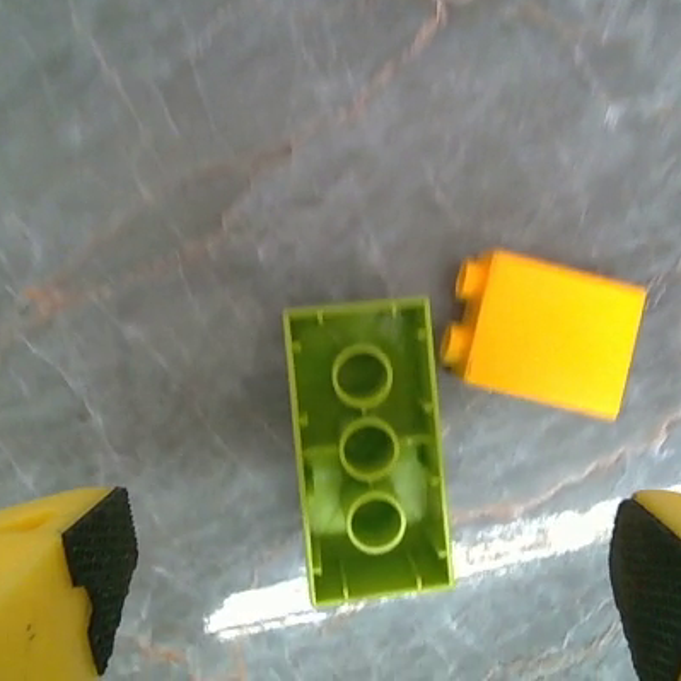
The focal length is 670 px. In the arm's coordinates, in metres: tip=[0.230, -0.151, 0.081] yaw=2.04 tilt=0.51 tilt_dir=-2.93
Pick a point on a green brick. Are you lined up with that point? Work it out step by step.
Green brick: pixel (360, 357)
Going straight down, the gripper lands at: (343, 443)
Gap right in the image: about 0.004 m
Gap up in the image: about 0.018 m
Image right, in the arm's axes = (cos(yaw), sin(yaw)) = (cos(2.04), sin(2.04)) = (-0.452, 0.892)
Image up, in the arm's axes = (-sin(yaw), cos(yaw)) = (-0.892, -0.452)
Move = gap right * image right + gap up * image up = 0.004 * (-0.452, 0.892) + 0.018 * (-0.892, -0.452) = (-0.018, -0.005) m
Target = tip + move = (0.230, -0.151) + (-0.018, -0.005) = (0.212, -0.156) m
Length of the move = sqrt((-0.018)^2 + (-0.005)^2) = 0.019 m
Lined up (within 0.02 m)? 0.019 < 0.02, so yes
